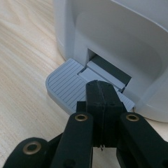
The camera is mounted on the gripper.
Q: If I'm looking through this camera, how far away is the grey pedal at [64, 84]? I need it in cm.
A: 12.3 cm
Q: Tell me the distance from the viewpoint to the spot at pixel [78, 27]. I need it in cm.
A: 10.9 cm
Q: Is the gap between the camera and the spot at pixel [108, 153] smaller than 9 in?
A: Yes
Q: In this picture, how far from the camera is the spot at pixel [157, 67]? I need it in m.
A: 0.084 m
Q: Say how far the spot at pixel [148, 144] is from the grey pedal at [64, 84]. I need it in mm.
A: 83 mm
